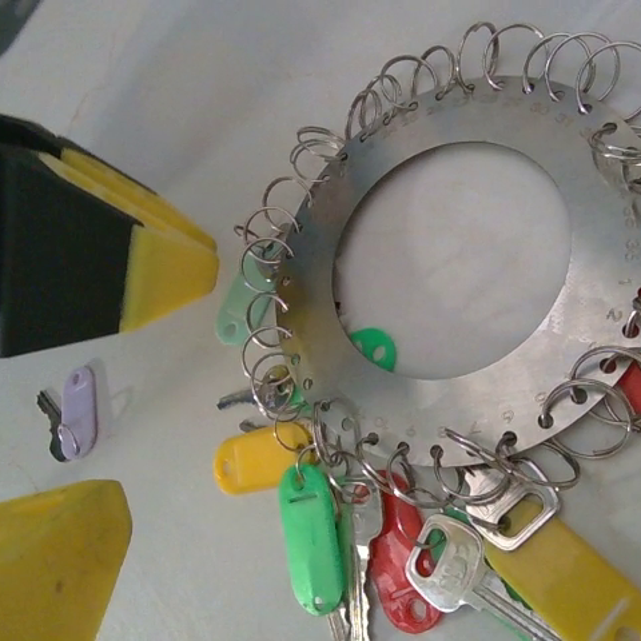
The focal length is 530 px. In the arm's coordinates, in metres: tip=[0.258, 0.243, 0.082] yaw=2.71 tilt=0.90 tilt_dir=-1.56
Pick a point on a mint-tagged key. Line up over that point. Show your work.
Mint-tagged key: pixel (307, 508)
Going straight down, the gripper lands at: (500, 503)
Gap right in the picture ≈ -0.066 m
Gap up in the picture ≈ -0.003 m
Picture right, in the arm's axes = (cos(yaw), sin(yaw)) = (cos(2.71), sin(2.71)) = (-0.908, 0.418)
Picture up, in the arm's axes = (-sin(yaw), cos(yaw)) = (-0.418, -0.908)
Move = gap right × picture right + gap up × picture up = -0.066 × (-0.908, 0.418) + (-0.003) × (-0.418, -0.908) = (0.061, -0.025) m
New position = tip + move = (0.258, 0.243) + (0.061, -0.025) = (0.319, 0.218) m
Distance to move = √(0.061² + (-0.025)²) = 0.066 m
Lined up to begin with (within 0.02 m)? 0.066 ≥ 0.02, so no
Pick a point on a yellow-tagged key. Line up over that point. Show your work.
Yellow-tagged key: pixel (251, 461)
Going straight down, the gripper lands at: (500, 503)
Gap right in the picture ≈ -0.094 m
Gap up in the picture ≈ 0.013 m
Picture right, in the arm's axes = (cos(yaw), sin(yaw)) = (cos(2.71), sin(2.71)) = (-0.908, 0.418)
Picture up, in the arm's axes = (-sin(yaw), cos(yaw)) = (-0.418, -0.908)
Move = gap right × picture right + gap up × picture up = -0.094 × (-0.908, 0.418) + 0.013 × (-0.418, -0.908) = (0.080, -0.051) m
New position = tip + move = (0.258, 0.243) + (0.080, -0.051) = (0.338, 0.192) m
Distance to move = √(0.080² + (-0.051)²) = 0.095 m
Lined up to begin with (within 0.02 m)? 0.095 ≥ 0.02, so no
